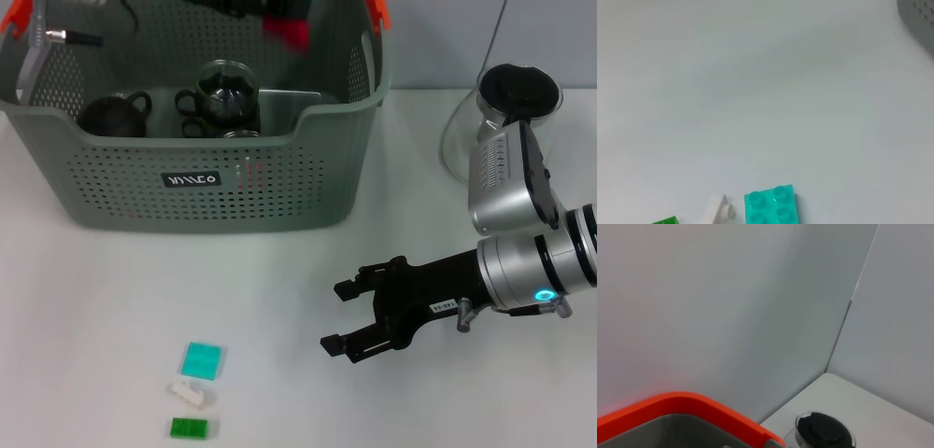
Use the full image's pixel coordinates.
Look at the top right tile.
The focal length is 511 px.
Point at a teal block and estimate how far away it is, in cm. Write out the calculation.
Position in the image: (773, 213)
Edge pixels: (745, 219), (798, 208)
Size in pixels = √((798 − 745)² + (219 − 208)²) = 54 px
True size ≈ 3.3 cm
Depth = focal length × true size / size in pixels = 511 × 3.3 / 54 = 31.2 cm
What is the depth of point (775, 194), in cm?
31.8
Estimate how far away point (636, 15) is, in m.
0.598
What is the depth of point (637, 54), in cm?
52.6
